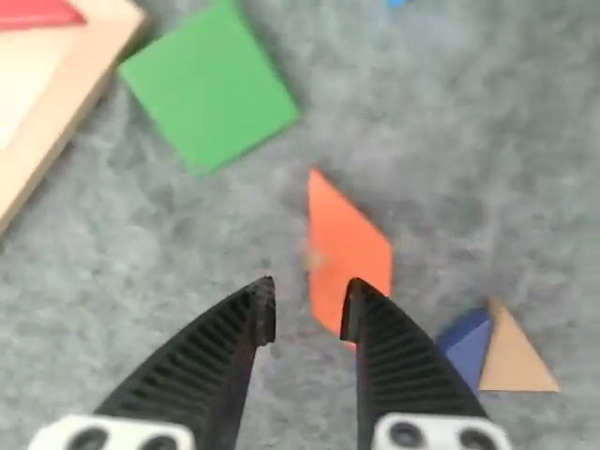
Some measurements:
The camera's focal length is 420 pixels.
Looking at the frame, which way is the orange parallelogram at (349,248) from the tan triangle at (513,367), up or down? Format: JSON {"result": "up"}
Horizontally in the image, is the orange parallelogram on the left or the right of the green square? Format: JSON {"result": "right"}
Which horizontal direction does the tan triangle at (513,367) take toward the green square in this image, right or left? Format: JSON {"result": "left"}
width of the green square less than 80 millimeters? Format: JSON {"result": true}
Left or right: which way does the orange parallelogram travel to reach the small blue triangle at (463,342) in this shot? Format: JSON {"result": "right"}
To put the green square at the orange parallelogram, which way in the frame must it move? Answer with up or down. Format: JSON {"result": "down"}
